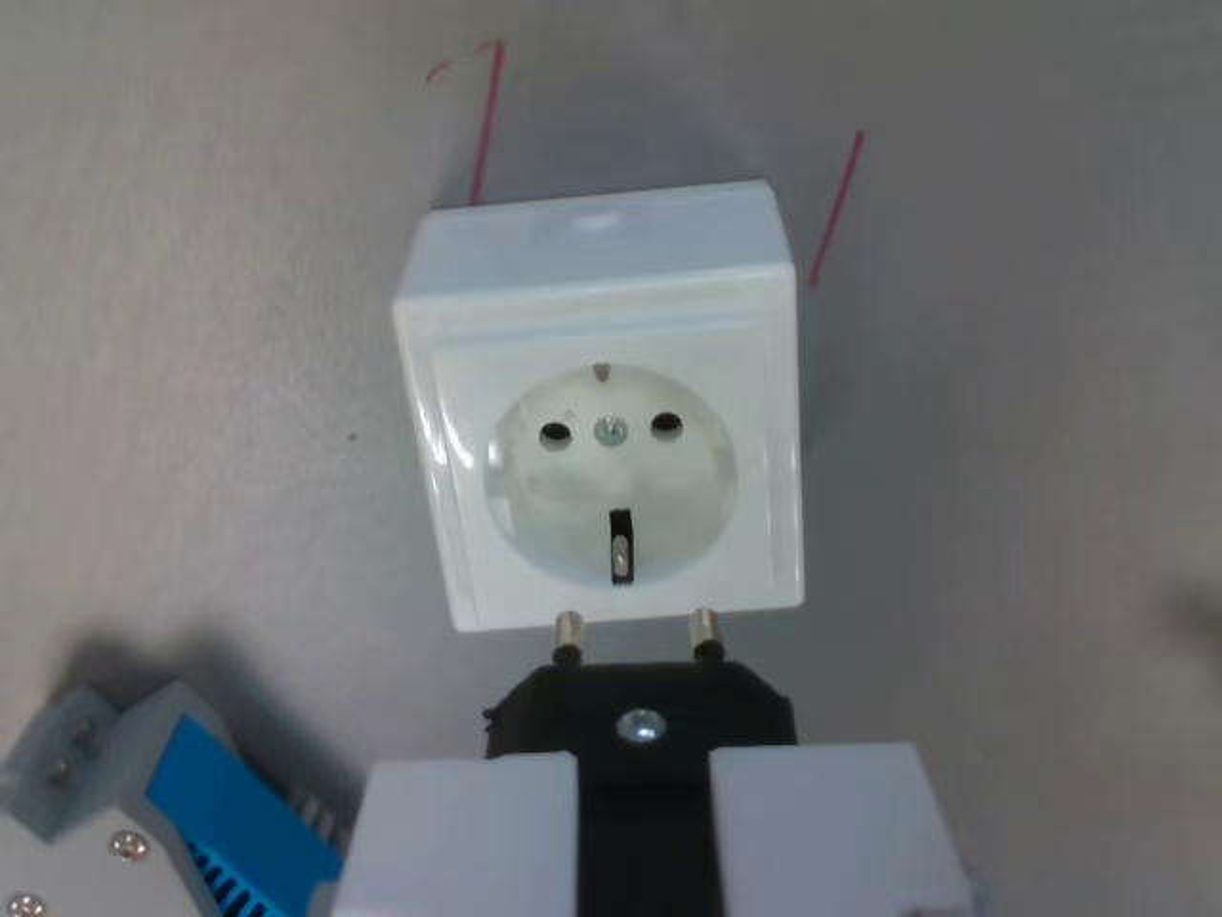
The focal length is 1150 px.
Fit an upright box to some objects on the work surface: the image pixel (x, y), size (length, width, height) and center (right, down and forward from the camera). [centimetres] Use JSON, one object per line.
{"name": "white power socket", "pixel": [604, 390], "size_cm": [6.0, 5.9, 5.2], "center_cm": [0.0, -1.2, 20.3]}

